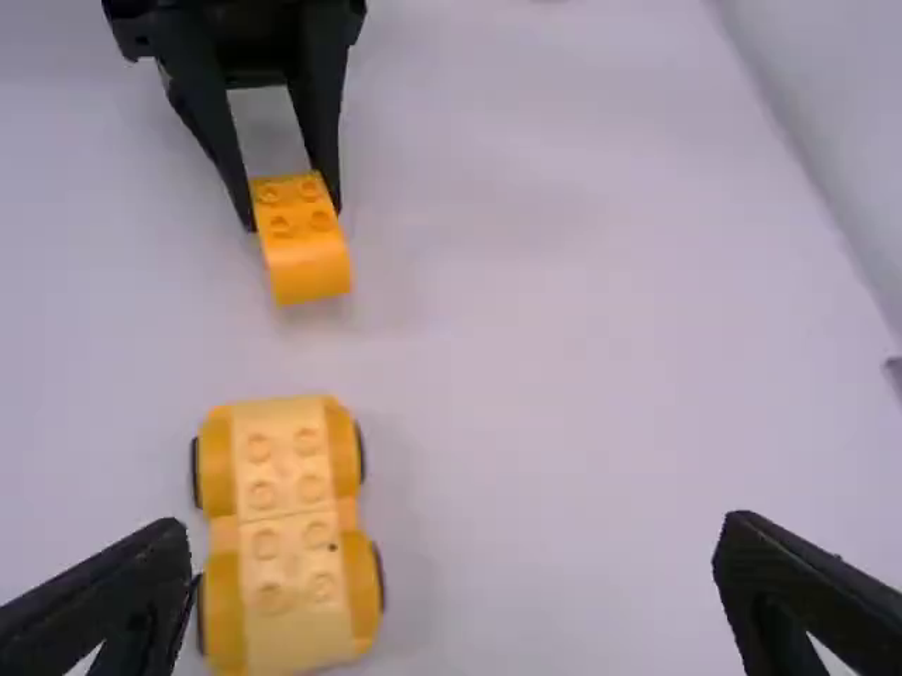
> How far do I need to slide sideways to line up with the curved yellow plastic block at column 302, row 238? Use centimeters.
left 6.0 cm
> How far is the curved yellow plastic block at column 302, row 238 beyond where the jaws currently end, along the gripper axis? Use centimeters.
14.2 cm
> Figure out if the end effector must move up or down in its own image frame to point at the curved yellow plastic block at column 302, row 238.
up
